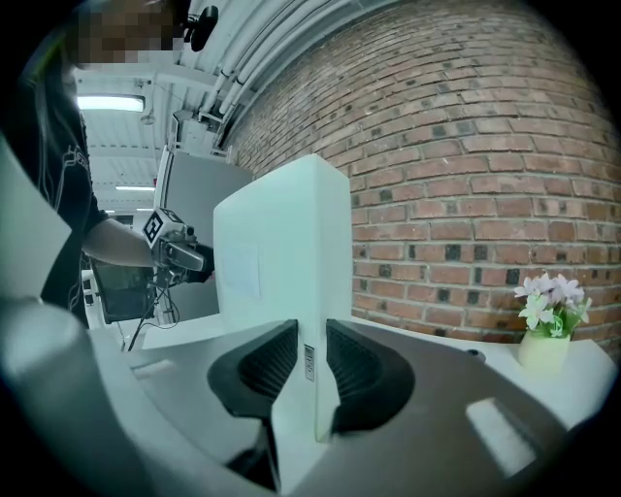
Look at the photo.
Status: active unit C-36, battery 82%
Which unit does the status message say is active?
C-36
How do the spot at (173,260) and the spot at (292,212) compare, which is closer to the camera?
The spot at (292,212)
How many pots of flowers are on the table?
There is one pot of flowers on the table.
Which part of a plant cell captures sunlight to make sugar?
The chloroplast
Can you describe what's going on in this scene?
A gripper with two dark, ridged fingers is positioned at a large pale box-like object standing on a white table. A person in dark clothing stands on the left with a device at their hand, and a potted bunch of flowers sits on the right. Behind the table is a brick wall, with pipes and lights overhead.
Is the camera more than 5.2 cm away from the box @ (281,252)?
Yep
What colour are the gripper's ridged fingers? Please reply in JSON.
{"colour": "black"}
